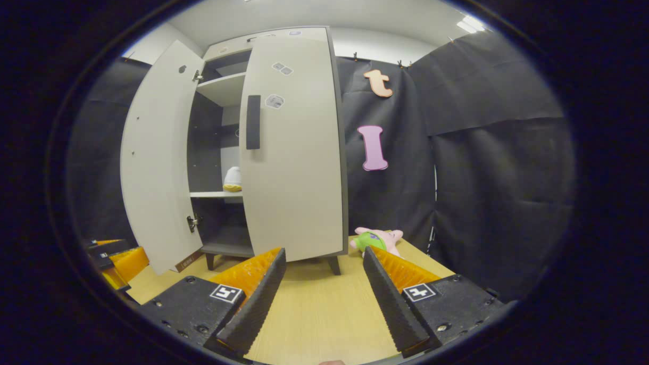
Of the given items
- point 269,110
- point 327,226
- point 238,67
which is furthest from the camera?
point 238,67

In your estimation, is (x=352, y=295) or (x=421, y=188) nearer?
(x=352, y=295)

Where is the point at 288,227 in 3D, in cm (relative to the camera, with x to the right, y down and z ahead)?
(-9.3, 13.2, 41.6)

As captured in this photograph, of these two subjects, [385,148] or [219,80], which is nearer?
[219,80]

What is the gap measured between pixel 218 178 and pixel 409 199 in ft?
3.598

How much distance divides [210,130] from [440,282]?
2.655 feet

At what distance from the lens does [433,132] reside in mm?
937

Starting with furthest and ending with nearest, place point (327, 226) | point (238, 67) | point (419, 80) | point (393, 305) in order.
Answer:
1. point (419, 80)
2. point (238, 67)
3. point (327, 226)
4. point (393, 305)

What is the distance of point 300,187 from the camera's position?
16.76 inches

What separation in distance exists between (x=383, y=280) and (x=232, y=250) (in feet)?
1.629

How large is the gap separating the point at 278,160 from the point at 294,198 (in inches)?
4.40

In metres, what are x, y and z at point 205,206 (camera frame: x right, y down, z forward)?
(-0.437, 0.098, 0.513)

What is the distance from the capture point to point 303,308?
330mm

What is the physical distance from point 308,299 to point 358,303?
0.459ft

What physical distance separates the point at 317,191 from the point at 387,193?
684 millimetres

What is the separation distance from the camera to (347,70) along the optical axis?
0.968 m

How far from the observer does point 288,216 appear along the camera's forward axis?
1.363ft

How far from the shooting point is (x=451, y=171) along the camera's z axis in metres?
0.861

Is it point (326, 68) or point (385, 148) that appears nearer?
point (326, 68)

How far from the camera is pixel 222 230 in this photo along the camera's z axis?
58.0 cm

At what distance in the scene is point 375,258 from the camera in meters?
0.117

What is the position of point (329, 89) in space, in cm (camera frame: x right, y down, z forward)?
(1.5, -30.3, 42.2)

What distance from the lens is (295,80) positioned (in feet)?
1.281
